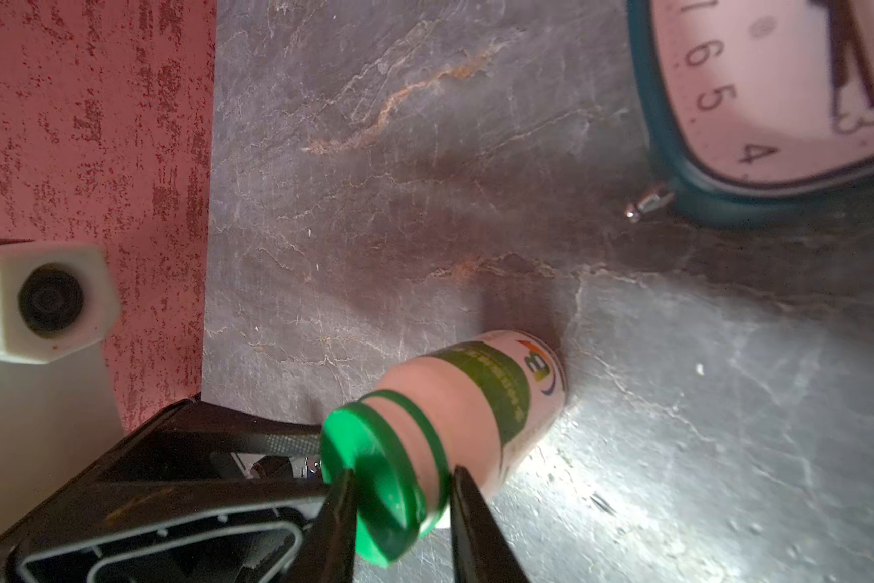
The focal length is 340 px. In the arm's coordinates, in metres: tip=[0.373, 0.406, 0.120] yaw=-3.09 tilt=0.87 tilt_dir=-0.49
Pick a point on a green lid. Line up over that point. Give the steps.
Green lid: at (362, 447)
Going straight down, the gripper lands at: (395, 491)
Offset right in the image ≈ -0.001 m
Offset up in the image ≈ 0.014 m
Image right, in the arm's axes = (cos(yaw), sin(yaw)) = (cos(-3.09), sin(-3.09)) = (-0.999, -0.052)
Image up, in the arm's axes = (-sin(yaw), cos(yaw)) = (0.052, -0.999)
Move = offset right × image right + offset up × image up = -0.001 × (-0.999, -0.052) + 0.014 × (0.052, -0.999) = (0.002, -0.014) m
Goal = tip + move = (0.373, 0.406) + (0.002, -0.014) = (0.375, 0.392) m
Length of the move = √(0.002² + (-0.014)²) = 0.014 m
Lined up to begin with (within 0.02 m)? 0.014 < 0.02, so yes
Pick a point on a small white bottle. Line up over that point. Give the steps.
Small white bottle: at (464, 407)
Going straight down, the gripper lands at: (395, 491)
Offset right in the image ≈ 0.011 m
Offset up in the image ≈ 0.019 m
Image right, in the arm's axes = (cos(yaw), sin(yaw)) = (cos(-3.09), sin(-3.09)) = (-0.999, -0.052)
Image up, in the arm's axes = (-sin(yaw), cos(yaw)) = (0.052, -0.999)
Move = offset right × image right + offset up × image up = 0.011 × (-0.999, -0.052) + 0.019 × (0.052, -0.999) = (-0.010, -0.020) m
Goal = tip + move = (0.373, 0.406) + (-0.010, -0.020) = (0.363, 0.386) m
Length of the move = √((-0.010)² + (-0.020)²) = 0.022 m
Lined up to begin with (within 0.02 m)? 0.022 ≥ 0.02, so no
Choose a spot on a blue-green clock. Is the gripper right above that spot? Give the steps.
Blue-green clock: at (765, 81)
Going straight down, the gripper lands at: (395, 491)
Offset right in the image ≈ 0.068 m
Offset up in the image ≈ 0.097 m
Image right, in the arm's axes = (cos(yaw), sin(yaw)) = (cos(-3.09), sin(-3.09)) = (-0.999, -0.052)
Image up, in the arm's axes = (-sin(yaw), cos(yaw)) = (0.052, -0.999)
Move = offset right × image right + offset up × image up = 0.068 × (-0.999, -0.052) + 0.097 × (0.052, -0.999) = (-0.063, -0.100) m
Goal = tip + move = (0.373, 0.406) + (-0.063, -0.100) = (0.310, 0.306) m
Length of the move = √((-0.063)² + (-0.100)²) = 0.118 m
Lined up (within 0.02 m)? 0.118 ≥ 0.02, so no
